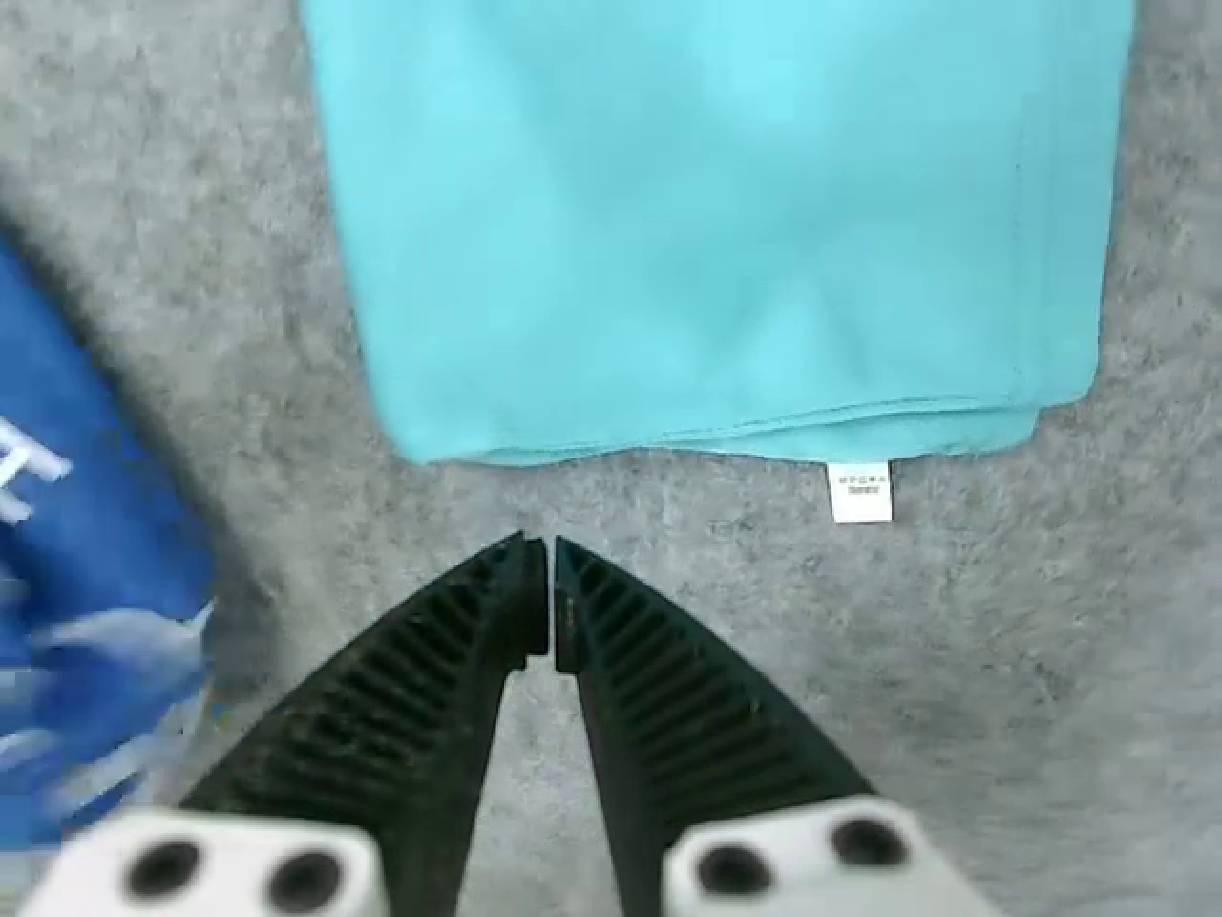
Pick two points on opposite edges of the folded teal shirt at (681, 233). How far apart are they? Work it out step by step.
Physical size ~ 16.7 cm
Edge pixels: (338, 233), (1108, 233)
Apparent size = 1108 - 338 = 770 px
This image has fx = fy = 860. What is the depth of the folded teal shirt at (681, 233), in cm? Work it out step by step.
Distance from the camera = focal length * physical size / apparent size = 860 * 16.7 / 770 = 18.7 cm
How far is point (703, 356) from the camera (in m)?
0.198
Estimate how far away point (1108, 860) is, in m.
0.261
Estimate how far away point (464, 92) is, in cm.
18.8
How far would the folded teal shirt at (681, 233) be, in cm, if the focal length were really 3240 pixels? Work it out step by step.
Distance from the camera = focal length * physical size / apparent size = 3240 * 16.7 / 770 = 70.3 cm
